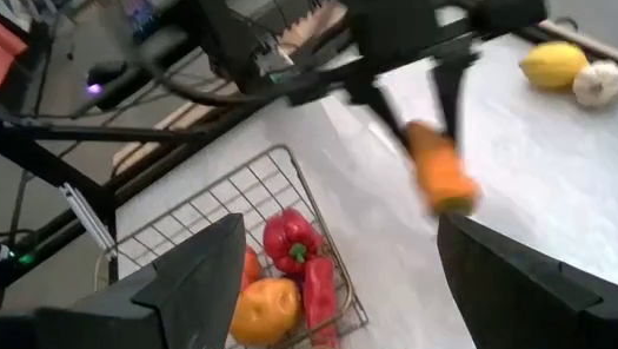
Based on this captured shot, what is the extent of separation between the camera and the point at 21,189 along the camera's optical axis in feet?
9.002

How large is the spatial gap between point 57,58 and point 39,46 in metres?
0.358

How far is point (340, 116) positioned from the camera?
634 mm

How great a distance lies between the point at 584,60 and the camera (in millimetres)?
447

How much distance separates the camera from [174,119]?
821 millimetres

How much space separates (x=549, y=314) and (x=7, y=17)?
519.5 cm

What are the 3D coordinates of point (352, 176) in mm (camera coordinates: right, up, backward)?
(63, -2, -550)

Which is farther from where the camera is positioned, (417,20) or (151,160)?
(151,160)

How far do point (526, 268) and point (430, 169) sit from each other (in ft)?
0.679

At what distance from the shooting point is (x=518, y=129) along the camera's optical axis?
0.479m

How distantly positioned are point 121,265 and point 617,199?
68.9 centimetres

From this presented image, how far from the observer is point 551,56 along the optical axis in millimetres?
463

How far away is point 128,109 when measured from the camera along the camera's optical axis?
95.6 centimetres

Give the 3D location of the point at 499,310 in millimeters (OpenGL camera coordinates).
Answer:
(39, -28, -78)

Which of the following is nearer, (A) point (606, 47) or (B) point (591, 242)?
(B) point (591, 242)

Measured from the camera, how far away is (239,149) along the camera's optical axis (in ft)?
2.298

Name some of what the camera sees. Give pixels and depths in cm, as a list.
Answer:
- whitish bulb (597, 83): 42.5 cm
- lemon (553, 65): 46.1 cm

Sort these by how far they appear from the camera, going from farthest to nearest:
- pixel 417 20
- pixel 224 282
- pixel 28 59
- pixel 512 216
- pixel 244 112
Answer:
pixel 28 59 > pixel 244 112 > pixel 512 216 > pixel 417 20 > pixel 224 282
